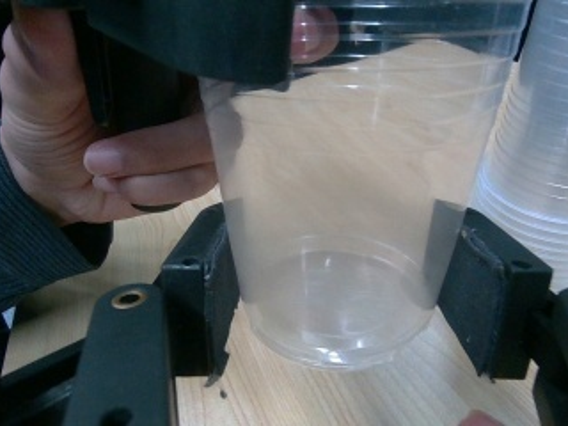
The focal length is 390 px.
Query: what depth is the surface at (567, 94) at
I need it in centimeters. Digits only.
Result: 13.5
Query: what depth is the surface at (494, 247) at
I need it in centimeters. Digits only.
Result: 7.8
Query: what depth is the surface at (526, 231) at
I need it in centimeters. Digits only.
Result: 16.6
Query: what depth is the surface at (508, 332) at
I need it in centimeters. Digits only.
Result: 7.4
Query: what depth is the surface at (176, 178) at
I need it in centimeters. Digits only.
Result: 15.7
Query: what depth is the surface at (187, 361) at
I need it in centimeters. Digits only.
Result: 7.9
